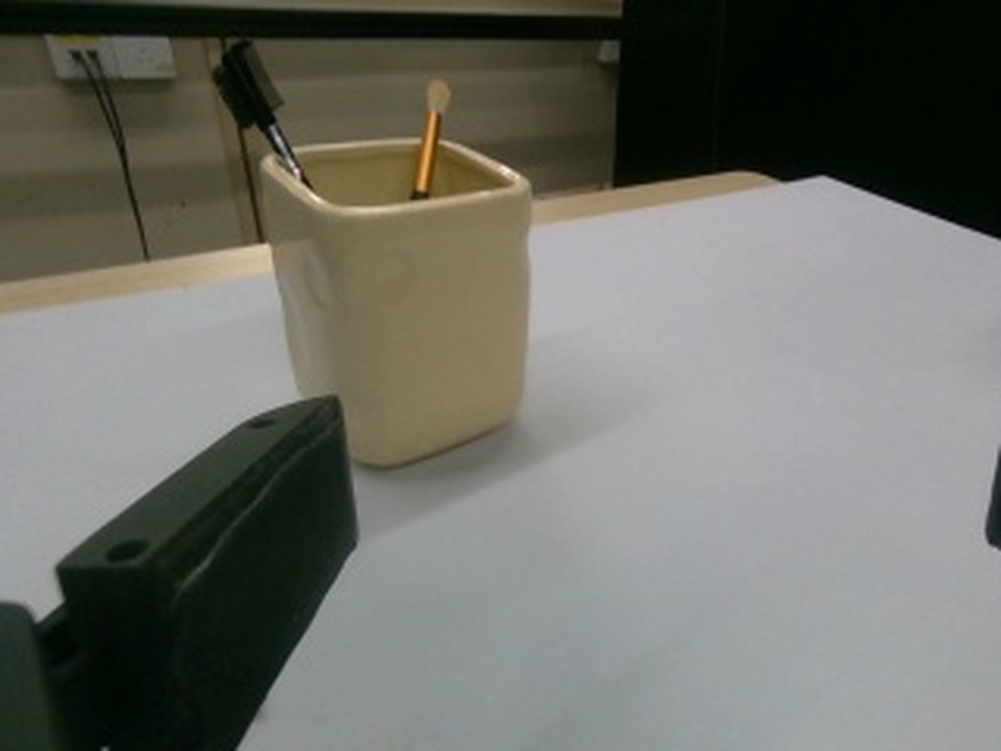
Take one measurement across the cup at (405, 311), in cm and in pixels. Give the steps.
Physical size ~ 13.3 cm
Edges: (391, 143), (418, 458)
Size in pixels = sqrt((418 - 391)**2 + (458 - 143)**2) = 316 px
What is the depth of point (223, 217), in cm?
135.9
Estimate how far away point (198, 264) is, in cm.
46.2
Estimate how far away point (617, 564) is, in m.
0.244
